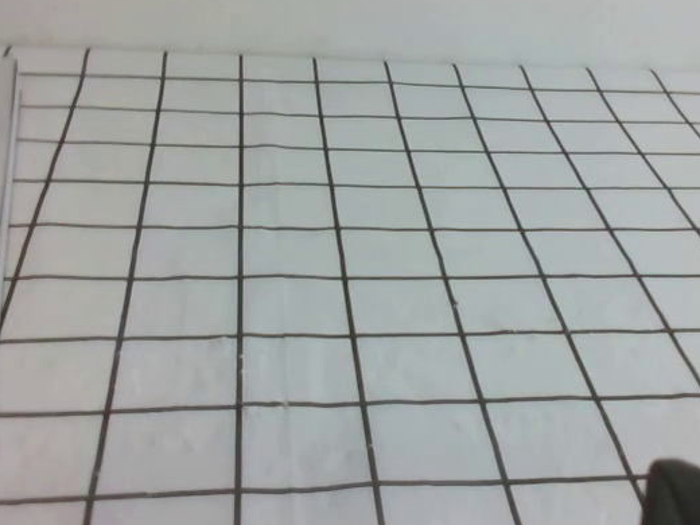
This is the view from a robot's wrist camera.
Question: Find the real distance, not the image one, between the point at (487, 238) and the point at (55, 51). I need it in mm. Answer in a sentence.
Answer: The point at (55, 51) lies at a distance from the point at (487, 238) of about 308 mm.

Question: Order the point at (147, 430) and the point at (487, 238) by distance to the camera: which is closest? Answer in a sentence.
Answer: Weighing the point at (147, 430) against the point at (487, 238) for camera distance, the nearer is the point at (147, 430).

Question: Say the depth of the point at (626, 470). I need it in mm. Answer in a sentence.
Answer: Relative to the camera, the point at (626, 470) sits at a depth of 320 mm.

